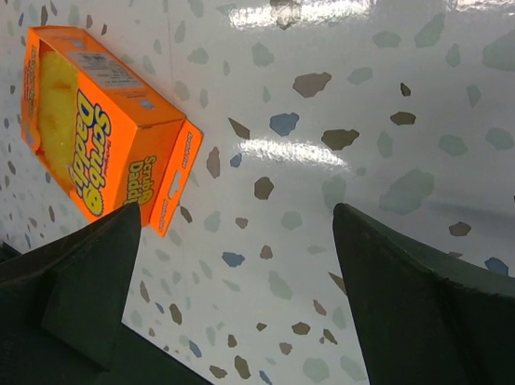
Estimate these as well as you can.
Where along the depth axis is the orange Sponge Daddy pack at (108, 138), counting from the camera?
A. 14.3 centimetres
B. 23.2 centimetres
B.
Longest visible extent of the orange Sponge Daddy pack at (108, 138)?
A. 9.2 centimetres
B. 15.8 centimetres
B.
